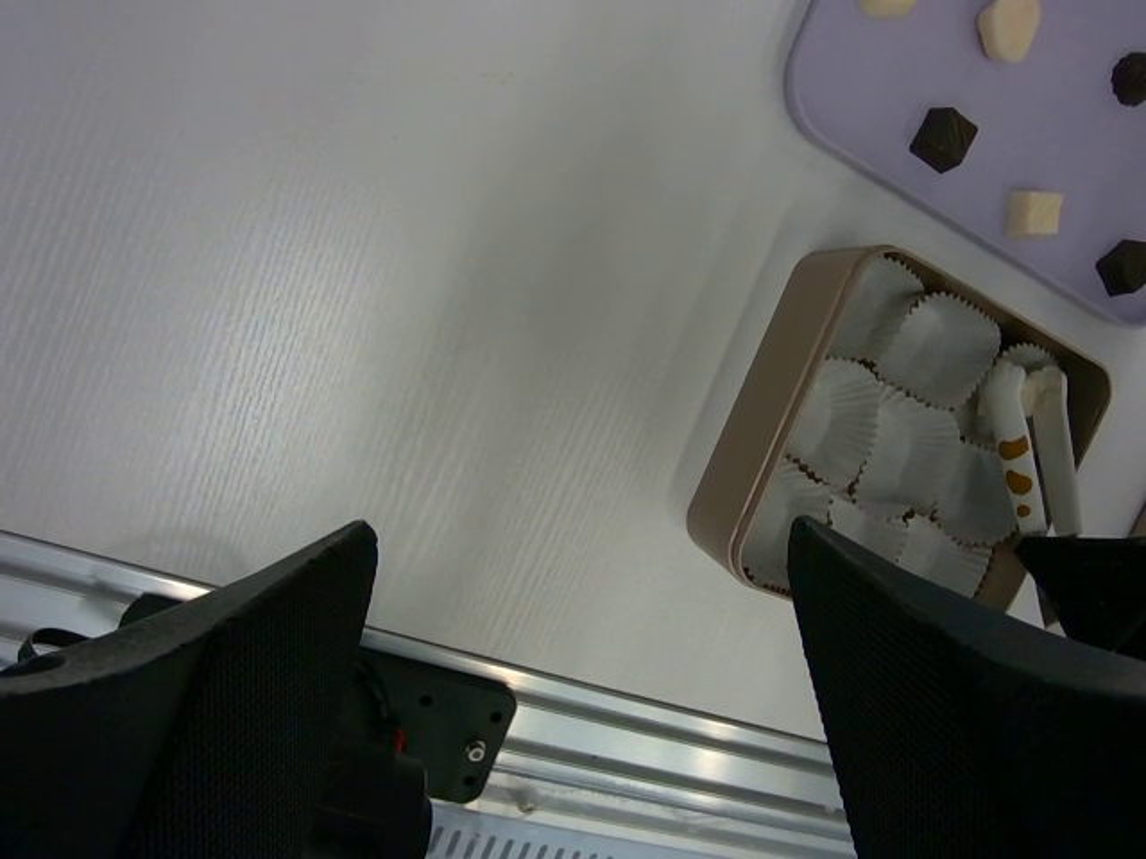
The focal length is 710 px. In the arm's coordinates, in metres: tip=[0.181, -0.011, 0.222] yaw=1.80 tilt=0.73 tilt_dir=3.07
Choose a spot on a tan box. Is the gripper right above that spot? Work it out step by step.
Tan box: pixel (749, 448)
Where the gripper would land: (470, 393)
Offset right in the picture ≈ 0.139 m
Offset up in the picture ≈ -0.032 m
Picture right, in the arm's axes = (cos(yaw), sin(yaw)) = (cos(1.80), sin(1.80)) = (-0.227, 0.974)
Picture up, in the arm's axes = (-sin(yaw), cos(yaw)) = (-0.974, -0.227)
Move = offset right × picture right + offset up × picture up = 0.139 × (-0.227, 0.974) + (-0.032) × (-0.974, -0.227) = (0.000, 0.143) m
Goal = tip + move = (0.181, -0.011) + (0.000, 0.143) = (0.181, 0.132) m
Length of the move = √(0.000² + 0.143²) = 0.143 m
Lined up (within 0.02 m)? 0.143 ≥ 0.02, so no
